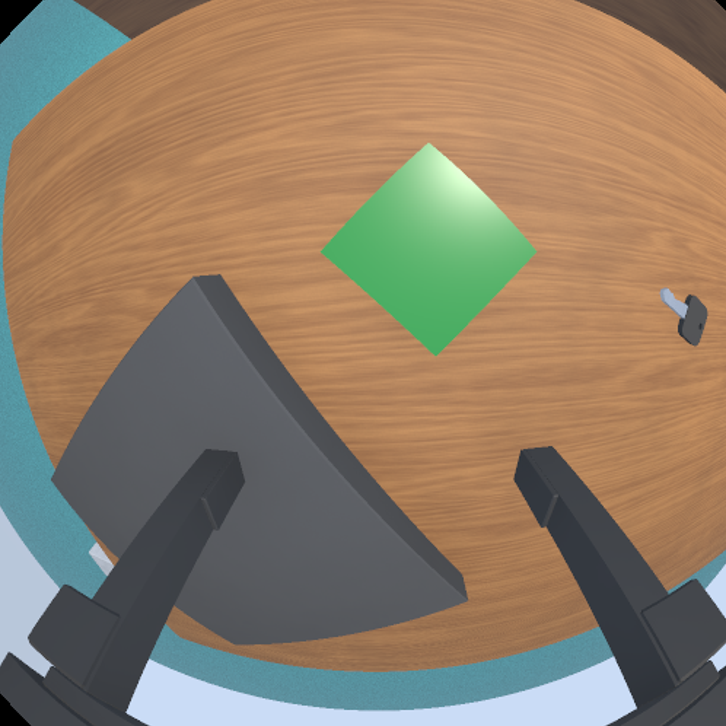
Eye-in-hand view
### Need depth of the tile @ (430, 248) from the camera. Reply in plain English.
Depth: 9.8 cm.

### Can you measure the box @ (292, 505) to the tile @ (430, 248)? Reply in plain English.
11.1 cm

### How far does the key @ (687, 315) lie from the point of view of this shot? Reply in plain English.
The depth is 9.6 cm.

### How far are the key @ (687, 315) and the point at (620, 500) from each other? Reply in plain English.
Somewhere around 12.1 cm.

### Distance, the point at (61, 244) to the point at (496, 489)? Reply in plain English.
The distance is about 27.1 cm.

